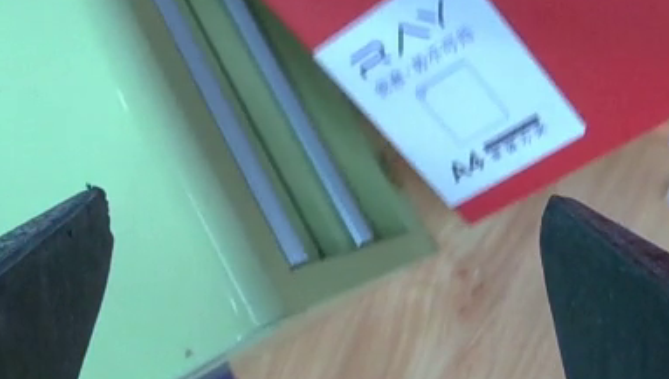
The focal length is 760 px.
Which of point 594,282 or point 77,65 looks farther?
point 77,65

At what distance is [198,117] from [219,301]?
6.8 centimetres

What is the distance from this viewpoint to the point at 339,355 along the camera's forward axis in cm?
43.1

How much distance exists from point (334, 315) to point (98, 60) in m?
0.22

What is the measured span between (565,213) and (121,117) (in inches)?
6.58

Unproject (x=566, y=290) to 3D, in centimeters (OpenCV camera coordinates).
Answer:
(4.1, 1.8, 13.6)

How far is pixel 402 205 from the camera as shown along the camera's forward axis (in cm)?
39.7

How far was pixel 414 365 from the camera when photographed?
1.349 ft

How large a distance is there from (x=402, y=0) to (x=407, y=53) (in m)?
0.02

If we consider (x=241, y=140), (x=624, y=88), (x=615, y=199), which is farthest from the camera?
(x=615, y=199)

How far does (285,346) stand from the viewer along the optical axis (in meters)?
0.45

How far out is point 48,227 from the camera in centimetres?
11.9

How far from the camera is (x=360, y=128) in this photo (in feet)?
1.34

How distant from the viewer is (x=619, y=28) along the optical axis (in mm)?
228

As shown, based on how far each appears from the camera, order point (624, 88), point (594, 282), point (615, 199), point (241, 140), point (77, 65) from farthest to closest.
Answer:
point (615, 199) → point (241, 140) → point (77, 65) → point (624, 88) → point (594, 282)

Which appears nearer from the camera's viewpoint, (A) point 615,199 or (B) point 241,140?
(B) point 241,140

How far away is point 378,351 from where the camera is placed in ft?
1.38

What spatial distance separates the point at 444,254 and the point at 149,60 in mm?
199

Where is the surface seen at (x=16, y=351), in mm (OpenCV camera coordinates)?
(-44, 22, 106)

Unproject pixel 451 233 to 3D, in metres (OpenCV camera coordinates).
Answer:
(0.061, 0.022, 0.398)

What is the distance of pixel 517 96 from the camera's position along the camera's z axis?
0.800 ft

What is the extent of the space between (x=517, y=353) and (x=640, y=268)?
29.3cm
